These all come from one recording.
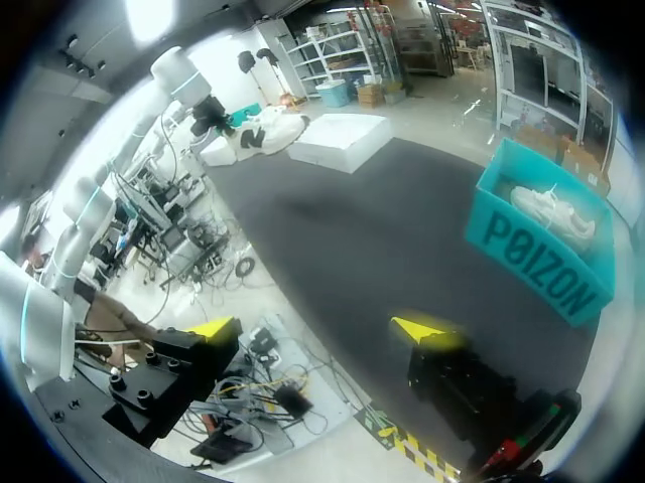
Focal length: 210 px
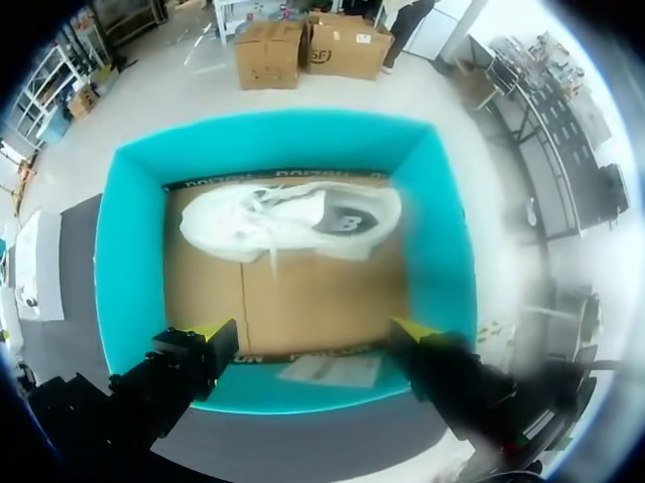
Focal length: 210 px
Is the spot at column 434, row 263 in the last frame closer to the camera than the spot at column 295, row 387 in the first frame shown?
Yes
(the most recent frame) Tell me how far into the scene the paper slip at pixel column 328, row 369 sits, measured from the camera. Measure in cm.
About 21.7 cm
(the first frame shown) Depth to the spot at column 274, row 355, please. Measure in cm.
About 105.9 cm
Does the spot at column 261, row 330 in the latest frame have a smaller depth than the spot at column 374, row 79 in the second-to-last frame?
Yes
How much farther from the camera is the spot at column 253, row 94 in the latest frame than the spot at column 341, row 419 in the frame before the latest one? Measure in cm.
45.8 cm
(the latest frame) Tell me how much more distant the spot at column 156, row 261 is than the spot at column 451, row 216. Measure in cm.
About 5.3 cm
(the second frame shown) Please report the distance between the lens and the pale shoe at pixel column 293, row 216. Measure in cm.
About 21.6 cm
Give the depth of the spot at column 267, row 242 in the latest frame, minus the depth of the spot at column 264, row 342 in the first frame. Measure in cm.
-86.3 cm
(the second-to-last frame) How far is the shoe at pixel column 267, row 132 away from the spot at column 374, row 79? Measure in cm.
About 333.0 cm
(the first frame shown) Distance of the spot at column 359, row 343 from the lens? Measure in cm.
About 38.0 cm
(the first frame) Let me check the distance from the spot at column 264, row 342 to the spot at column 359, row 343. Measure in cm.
About 88.7 cm
